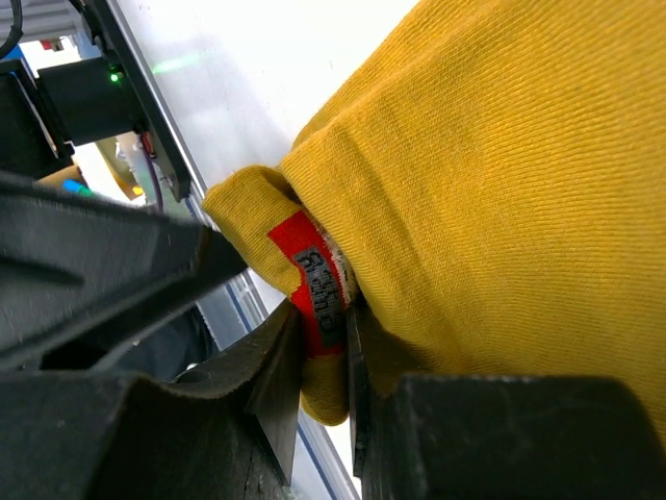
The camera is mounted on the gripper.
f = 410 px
- am i right that point (486, 325) is further from camera than point (225, 203)
- No
- Please verify whether the lens is less than 80 mm from point (227, 113).
- No
- Say the depth of point (549, 241).
- 71 mm
- Let me know the depth of point (171, 220).
- 108 mm
- What's the camera's distance to point (575, 392)?
- 33 mm
- Give me the depth of point (648, 133).
- 53 mm
